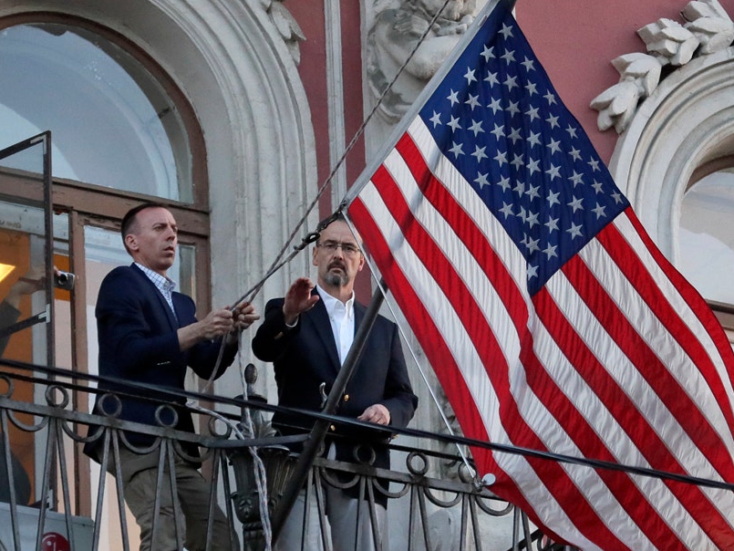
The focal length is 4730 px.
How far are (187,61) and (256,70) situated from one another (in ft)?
1.10

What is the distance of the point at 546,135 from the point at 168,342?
1.54m

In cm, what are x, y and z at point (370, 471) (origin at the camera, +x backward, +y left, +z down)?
(-1676, -1, 69)

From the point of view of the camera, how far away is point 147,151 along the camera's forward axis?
20.3 metres

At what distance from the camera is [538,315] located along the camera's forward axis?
54.0ft

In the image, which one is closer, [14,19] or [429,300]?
[429,300]

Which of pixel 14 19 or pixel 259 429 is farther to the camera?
pixel 14 19

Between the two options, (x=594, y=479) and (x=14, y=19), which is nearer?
(x=594, y=479)

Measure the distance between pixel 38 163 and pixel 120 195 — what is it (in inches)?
52.8

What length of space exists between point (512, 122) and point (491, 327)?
88cm

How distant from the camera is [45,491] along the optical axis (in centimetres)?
1565

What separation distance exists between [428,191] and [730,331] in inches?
250

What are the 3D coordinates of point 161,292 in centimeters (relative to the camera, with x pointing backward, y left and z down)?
(-1705, 74, 6)

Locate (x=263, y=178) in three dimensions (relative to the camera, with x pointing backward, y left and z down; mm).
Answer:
(-19832, 436, -407)

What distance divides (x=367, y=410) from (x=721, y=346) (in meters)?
1.29

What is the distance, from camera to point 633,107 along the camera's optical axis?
21.4 m

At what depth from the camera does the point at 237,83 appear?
20.1 metres

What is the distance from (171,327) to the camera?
55.6 feet

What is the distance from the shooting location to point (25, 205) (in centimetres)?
1856

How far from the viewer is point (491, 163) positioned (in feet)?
53.9

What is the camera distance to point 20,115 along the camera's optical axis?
64.8ft
